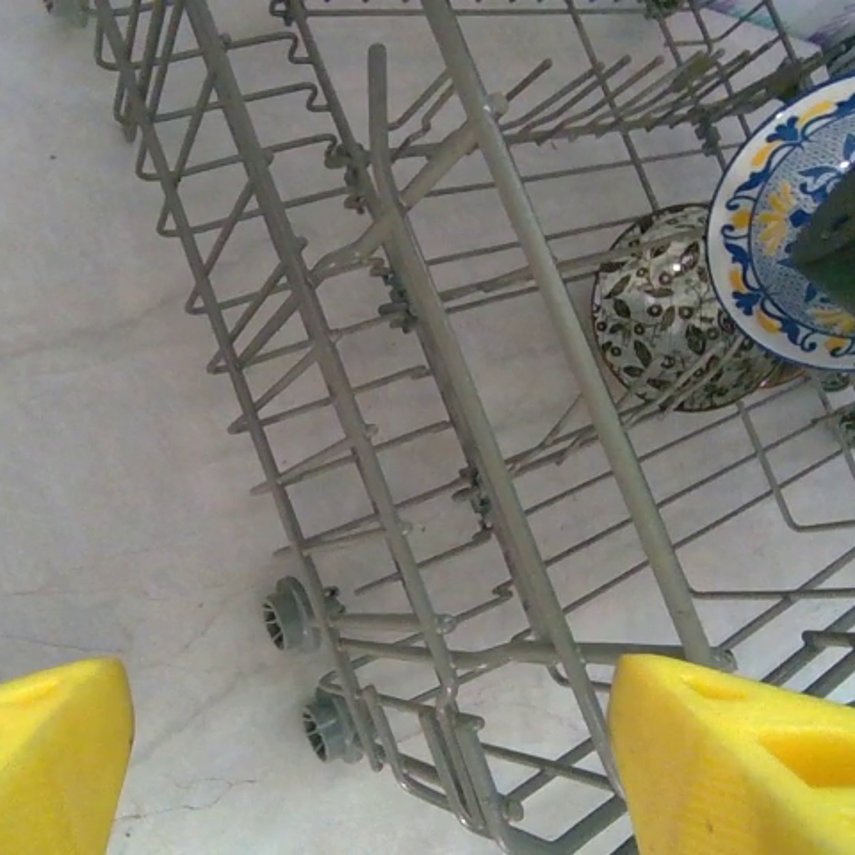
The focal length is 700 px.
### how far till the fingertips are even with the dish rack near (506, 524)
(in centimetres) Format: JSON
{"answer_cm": 6.7}

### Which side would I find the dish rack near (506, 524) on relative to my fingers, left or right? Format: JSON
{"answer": "right"}

